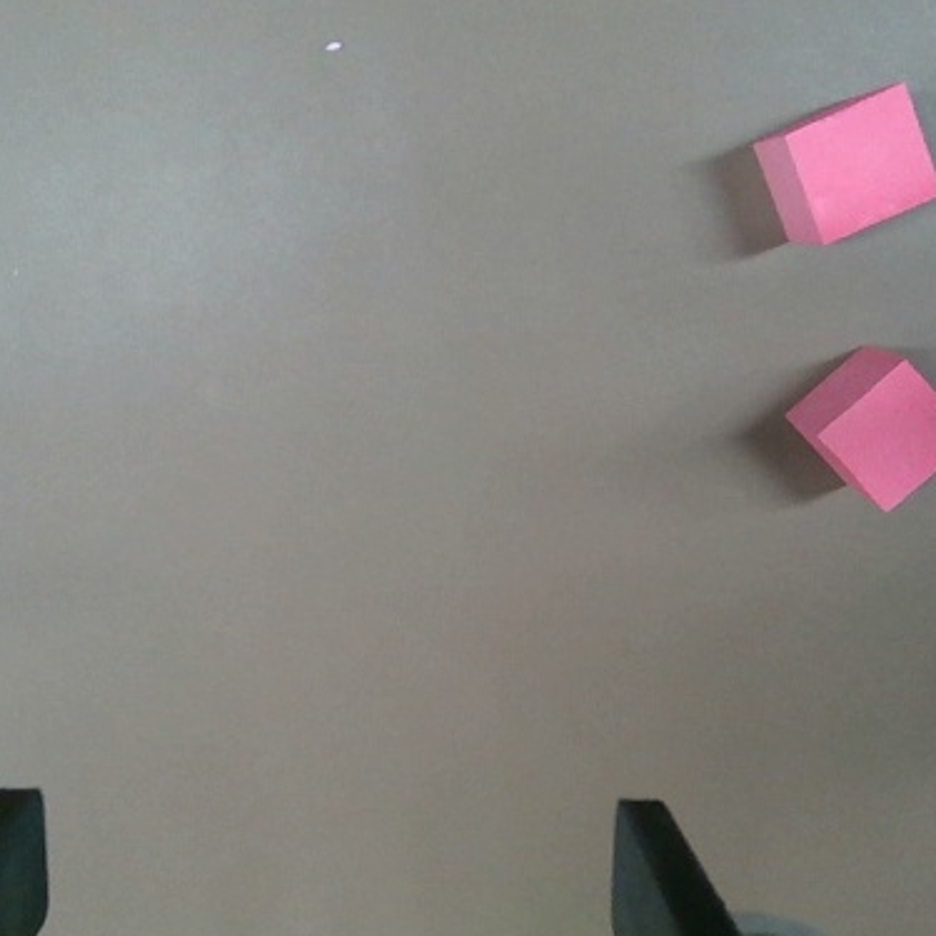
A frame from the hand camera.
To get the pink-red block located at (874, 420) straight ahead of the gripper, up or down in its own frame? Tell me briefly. The gripper should go up.
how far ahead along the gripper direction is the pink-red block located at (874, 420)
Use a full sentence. Moving straight along its axis, the tool tip reaches the level of the pink-red block located at (874, 420) after 13.9 in.
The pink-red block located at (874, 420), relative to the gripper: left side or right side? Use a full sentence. Measured against the claw, the pink-red block located at (874, 420) lies right.
